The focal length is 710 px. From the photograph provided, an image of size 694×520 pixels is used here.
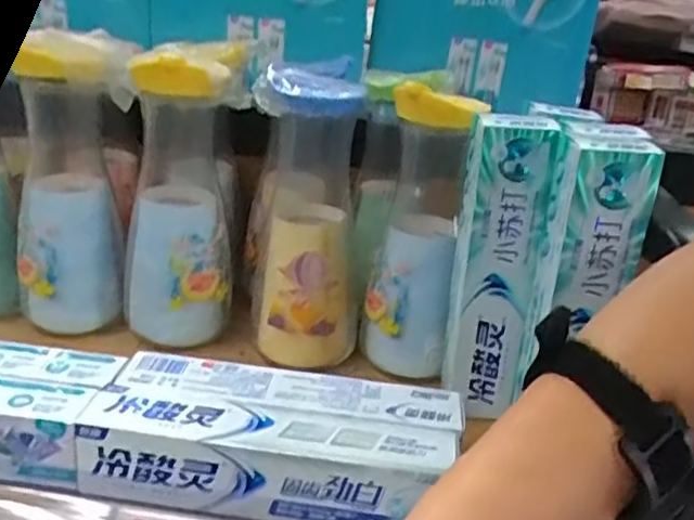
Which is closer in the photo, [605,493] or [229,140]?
[605,493]

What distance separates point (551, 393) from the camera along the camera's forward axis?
28.6 centimetres

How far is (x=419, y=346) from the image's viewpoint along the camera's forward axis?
22.47 inches

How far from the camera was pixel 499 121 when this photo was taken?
0.47 m

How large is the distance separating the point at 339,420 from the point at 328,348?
0.14 m

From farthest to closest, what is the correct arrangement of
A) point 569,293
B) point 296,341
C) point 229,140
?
point 229,140 → point 296,341 → point 569,293

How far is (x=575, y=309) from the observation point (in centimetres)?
45.6

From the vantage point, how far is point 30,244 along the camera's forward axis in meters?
0.58

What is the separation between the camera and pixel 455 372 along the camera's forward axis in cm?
52.8

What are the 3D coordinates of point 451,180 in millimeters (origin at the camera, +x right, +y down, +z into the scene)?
(93, -71, 629)

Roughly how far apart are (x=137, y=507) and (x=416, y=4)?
612 mm

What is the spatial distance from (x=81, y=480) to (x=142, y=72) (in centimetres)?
28.7

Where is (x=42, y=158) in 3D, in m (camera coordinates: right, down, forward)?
(-0.276, -0.092, 0.648)

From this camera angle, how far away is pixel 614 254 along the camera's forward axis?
0.44 metres

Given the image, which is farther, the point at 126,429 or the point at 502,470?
the point at 126,429

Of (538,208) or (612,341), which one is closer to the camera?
(612,341)

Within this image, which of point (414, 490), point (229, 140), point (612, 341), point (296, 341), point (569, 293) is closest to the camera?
point (612, 341)

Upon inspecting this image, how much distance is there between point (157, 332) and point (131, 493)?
0.652 feet

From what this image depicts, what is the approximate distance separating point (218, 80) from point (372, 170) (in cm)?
18.5

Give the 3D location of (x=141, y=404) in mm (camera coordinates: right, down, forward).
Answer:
(-125, 88, 431)

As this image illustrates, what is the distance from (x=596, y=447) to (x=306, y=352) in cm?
33.5

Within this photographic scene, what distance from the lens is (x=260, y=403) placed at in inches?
17.53

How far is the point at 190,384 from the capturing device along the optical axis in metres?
0.46
